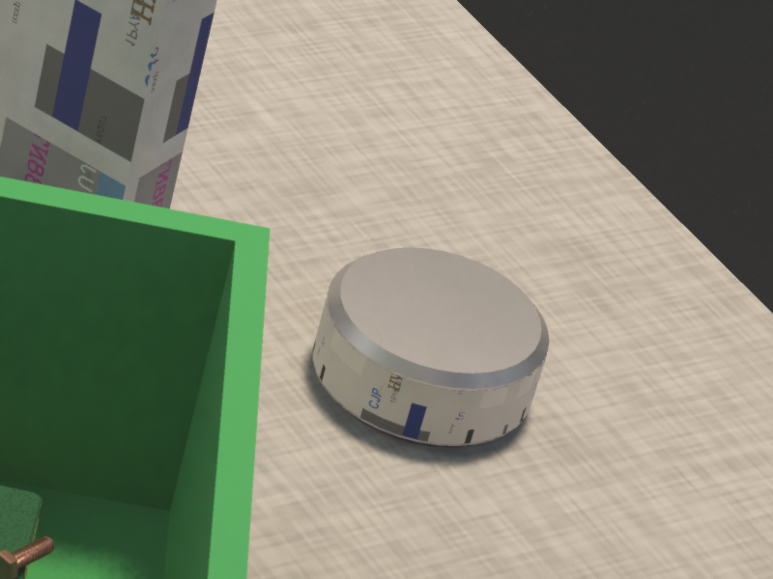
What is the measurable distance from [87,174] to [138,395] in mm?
130

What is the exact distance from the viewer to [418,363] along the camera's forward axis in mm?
1191

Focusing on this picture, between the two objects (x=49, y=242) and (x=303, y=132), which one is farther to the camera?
(x=303, y=132)

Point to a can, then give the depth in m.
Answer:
[430,346], 1.201 m

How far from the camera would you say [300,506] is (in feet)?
3.83

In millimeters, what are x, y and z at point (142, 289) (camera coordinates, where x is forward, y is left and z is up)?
(1088, 81, 0)

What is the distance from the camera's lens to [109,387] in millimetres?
1112

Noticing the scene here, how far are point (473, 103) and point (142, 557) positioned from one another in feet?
1.19

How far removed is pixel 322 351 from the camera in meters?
1.22

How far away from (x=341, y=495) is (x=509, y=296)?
4.47 inches

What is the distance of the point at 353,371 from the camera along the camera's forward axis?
3.943 feet

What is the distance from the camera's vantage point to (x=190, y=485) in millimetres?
1068

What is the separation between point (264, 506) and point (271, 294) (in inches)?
5.08

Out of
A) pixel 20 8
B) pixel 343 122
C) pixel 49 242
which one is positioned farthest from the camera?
pixel 343 122

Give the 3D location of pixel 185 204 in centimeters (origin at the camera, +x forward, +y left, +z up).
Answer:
(130.3, 8.0, 3.4)

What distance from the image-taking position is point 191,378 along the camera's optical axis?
1110 mm

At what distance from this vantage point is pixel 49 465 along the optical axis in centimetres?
113.2

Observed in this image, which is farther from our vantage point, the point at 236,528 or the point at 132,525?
the point at 132,525
